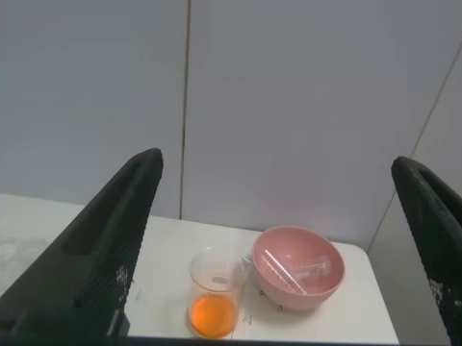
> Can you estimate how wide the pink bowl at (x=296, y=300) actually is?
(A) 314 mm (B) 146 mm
B
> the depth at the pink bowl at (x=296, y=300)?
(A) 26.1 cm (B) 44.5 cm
B
